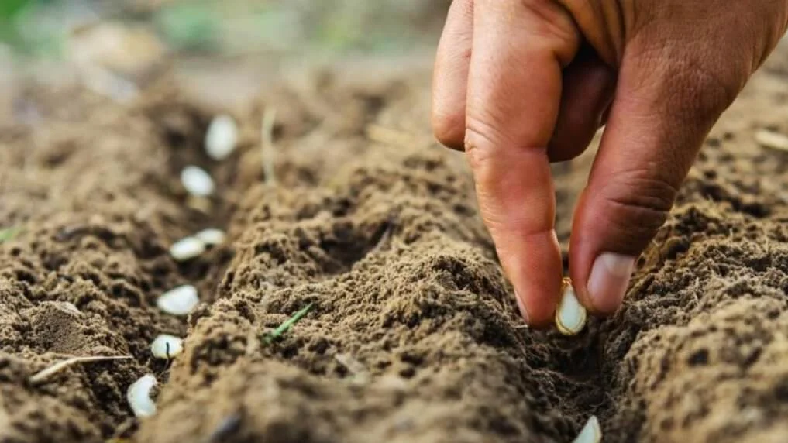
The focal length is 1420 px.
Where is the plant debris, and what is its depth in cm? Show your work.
Pixel: (69, 364)
Edge pixels: (29, 379), (131, 356)
Size in pixels = sqrt((131 - 29)**2 + (379 - 356)**2) = 105 px
Real size ~ 2.5 cm
Depth = focal length * real size / size in pixels = 1420 * 2.5 / 105 = 33.8 cm
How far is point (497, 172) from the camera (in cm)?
35.0
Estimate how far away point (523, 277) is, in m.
0.353
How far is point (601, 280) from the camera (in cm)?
35.1
